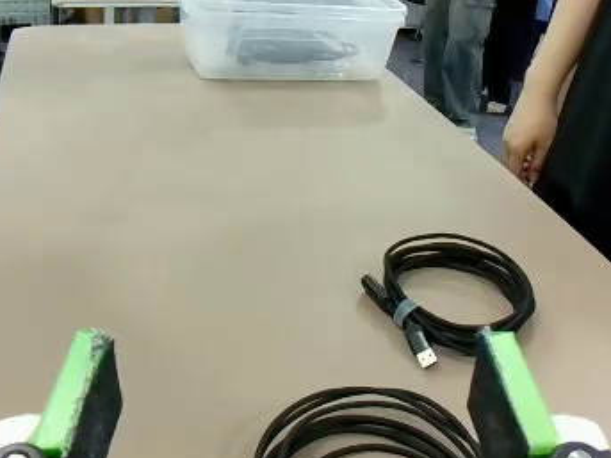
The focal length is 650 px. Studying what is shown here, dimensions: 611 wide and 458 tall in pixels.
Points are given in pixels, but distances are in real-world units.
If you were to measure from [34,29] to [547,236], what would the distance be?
34.25 inches

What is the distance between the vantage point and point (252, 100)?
84.0 cm

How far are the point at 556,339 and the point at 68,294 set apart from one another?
0.393 metres

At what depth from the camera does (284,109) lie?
2.694 ft

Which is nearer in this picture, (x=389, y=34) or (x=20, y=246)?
(x=20, y=246)

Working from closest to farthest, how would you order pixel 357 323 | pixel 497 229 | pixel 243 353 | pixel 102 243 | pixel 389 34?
pixel 243 353, pixel 357 323, pixel 102 243, pixel 497 229, pixel 389 34

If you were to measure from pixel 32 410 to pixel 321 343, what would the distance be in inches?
8.26

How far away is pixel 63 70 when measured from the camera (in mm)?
860

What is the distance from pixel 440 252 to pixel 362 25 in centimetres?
44.5

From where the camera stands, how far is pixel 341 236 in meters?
0.594

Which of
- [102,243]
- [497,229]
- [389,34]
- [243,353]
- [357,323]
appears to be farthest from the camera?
[389,34]

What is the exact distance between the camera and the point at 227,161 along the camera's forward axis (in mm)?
691

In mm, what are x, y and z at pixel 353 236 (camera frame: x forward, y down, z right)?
(597, 7, 45)

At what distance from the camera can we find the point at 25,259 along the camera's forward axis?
501 millimetres

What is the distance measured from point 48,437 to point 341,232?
0.510 metres

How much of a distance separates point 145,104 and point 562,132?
56.5 cm

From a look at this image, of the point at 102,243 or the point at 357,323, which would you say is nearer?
the point at 357,323

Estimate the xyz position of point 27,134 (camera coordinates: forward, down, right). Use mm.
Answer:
(683, -105, -316)

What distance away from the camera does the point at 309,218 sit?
2.015 feet

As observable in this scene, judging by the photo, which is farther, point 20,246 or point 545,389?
point 20,246

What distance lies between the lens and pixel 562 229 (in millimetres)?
658

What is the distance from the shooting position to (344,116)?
0.831 meters

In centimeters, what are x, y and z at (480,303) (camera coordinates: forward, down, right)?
(53.4, 6.4, 14.8)
